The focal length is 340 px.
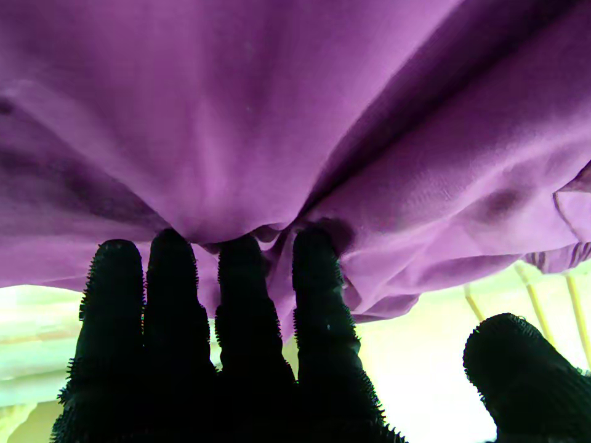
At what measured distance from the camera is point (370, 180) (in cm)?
11.0

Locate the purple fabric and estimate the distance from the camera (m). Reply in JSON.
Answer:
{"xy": [248, 123], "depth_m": 0.090}

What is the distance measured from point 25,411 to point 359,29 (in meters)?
0.690

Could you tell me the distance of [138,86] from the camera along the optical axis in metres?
0.076

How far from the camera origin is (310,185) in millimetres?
110

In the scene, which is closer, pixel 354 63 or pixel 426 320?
pixel 354 63

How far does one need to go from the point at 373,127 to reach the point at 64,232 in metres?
0.110

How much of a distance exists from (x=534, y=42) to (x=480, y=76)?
0.013m

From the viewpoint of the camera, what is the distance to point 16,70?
68mm

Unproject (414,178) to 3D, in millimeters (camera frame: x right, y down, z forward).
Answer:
(36, -13, 106)

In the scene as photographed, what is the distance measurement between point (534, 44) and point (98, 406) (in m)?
0.134

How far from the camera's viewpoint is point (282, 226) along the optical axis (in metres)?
0.122

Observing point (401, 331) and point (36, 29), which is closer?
point (36, 29)

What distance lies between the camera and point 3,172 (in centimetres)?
8.8

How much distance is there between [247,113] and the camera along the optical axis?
0.285 ft

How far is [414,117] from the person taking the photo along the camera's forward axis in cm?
10.1

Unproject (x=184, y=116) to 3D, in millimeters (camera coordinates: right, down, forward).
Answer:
(-29, -27, 85)

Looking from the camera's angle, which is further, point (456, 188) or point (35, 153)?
point (456, 188)
